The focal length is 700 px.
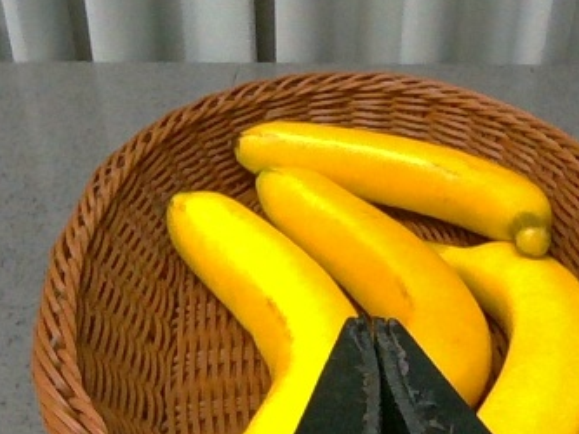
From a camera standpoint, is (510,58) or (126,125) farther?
(510,58)

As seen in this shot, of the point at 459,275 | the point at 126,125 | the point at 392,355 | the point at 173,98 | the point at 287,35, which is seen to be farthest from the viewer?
the point at 287,35

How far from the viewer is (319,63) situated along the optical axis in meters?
0.663

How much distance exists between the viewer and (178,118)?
0.390 meters

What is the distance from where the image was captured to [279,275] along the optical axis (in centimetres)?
29.6

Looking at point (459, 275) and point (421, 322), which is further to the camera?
point (459, 275)

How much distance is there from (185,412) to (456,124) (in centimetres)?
23.2

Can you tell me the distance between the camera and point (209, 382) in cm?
30.0

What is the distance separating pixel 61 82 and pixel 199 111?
256mm

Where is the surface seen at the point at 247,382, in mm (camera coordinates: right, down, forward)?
(-18, 71, 302)

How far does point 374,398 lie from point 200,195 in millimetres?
272

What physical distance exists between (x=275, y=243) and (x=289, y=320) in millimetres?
52

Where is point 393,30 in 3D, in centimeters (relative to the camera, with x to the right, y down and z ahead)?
(10.0, -17.9, 65.2)

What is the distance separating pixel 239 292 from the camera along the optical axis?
0.306 meters

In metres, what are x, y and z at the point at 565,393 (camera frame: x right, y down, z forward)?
(0.097, 0.062, 0.245)

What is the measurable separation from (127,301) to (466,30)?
1.551 feet

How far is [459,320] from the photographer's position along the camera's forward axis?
273mm

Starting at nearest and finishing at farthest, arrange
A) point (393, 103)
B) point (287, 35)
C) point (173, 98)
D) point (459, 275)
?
1. point (459, 275)
2. point (393, 103)
3. point (173, 98)
4. point (287, 35)

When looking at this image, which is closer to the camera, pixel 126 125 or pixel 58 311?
pixel 58 311

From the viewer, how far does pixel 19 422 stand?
29.6 cm

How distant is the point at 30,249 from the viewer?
39.6cm

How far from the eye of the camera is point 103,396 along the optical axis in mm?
251

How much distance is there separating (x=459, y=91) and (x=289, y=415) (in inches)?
9.93
